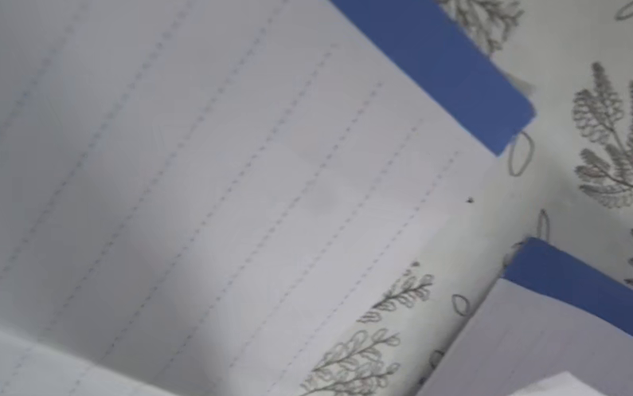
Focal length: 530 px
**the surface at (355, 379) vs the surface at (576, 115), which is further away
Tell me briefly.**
Farther: the surface at (355, 379)

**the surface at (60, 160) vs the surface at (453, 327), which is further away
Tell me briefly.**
Farther: the surface at (453, 327)

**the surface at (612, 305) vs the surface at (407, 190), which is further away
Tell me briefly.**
Farther: the surface at (612, 305)

